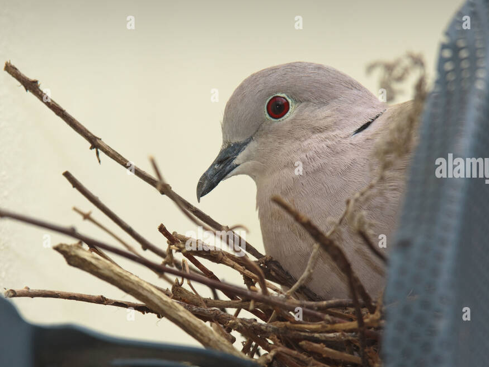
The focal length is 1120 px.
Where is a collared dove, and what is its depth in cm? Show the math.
Location: (324, 160)
Endpoints: (271, 68), (374, 296)
Size in the image = √((374 - 271)² + (296 - 68)²) = 250 px
Physical size ≈ 8.7 cm
Depth = focal length × physical size / size in the image = 1120 × 8.7 / 250 = 39.0 cm
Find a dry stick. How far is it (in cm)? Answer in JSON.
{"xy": [120, 252], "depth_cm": 28.8}
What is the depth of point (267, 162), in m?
0.407
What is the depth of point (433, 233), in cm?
23.5
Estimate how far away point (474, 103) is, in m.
0.243
